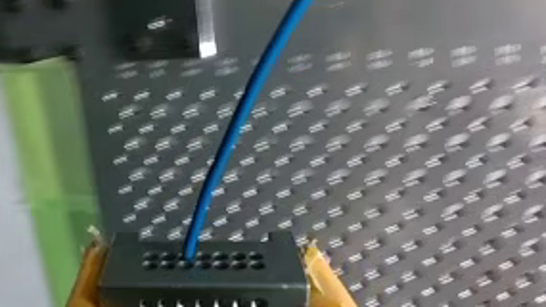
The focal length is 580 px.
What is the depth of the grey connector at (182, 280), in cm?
12.2
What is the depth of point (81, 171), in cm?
36.6
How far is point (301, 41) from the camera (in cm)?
30.2
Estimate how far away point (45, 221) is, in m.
0.39
